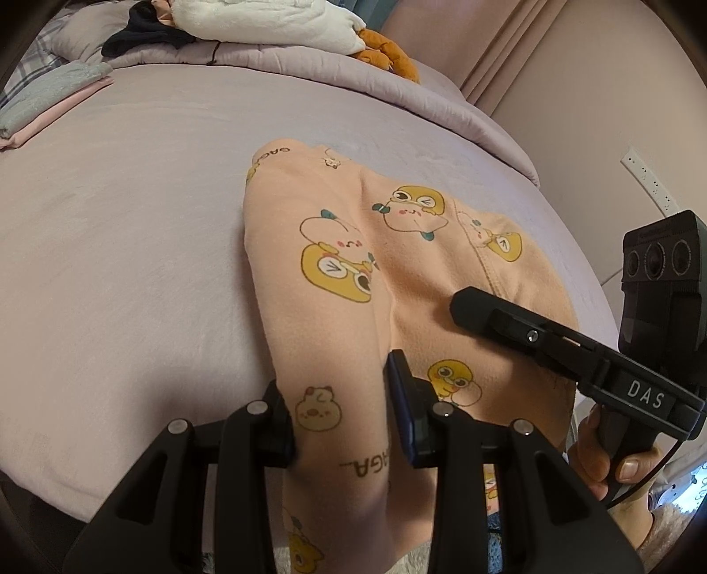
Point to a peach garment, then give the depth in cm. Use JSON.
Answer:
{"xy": [336, 283], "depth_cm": 9.5}

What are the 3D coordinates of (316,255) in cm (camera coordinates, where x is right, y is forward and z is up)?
(-1.3, 9.9, 1.3)

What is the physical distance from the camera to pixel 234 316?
13.2 centimetres

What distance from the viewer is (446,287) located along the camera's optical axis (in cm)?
12.7

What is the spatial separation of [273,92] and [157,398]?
17.37 inches

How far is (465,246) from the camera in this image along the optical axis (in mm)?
137

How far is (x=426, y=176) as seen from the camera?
334 millimetres

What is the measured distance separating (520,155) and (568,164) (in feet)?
1.765

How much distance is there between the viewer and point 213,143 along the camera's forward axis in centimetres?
21.0

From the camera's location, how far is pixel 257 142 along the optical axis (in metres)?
0.233

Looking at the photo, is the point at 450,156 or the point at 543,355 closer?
the point at 543,355

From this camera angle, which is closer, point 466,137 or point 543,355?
point 543,355

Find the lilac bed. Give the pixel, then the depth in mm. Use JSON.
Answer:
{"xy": [133, 247], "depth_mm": 126}

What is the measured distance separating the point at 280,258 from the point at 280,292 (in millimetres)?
13

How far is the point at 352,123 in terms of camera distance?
1.155 ft

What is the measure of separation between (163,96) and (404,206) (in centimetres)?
38.8

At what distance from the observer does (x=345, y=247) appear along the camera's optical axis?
0.108 m

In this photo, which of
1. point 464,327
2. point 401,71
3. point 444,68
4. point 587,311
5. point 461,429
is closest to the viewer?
point 461,429

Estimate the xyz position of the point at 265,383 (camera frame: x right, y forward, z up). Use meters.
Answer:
(-0.042, 0.121, -0.044)
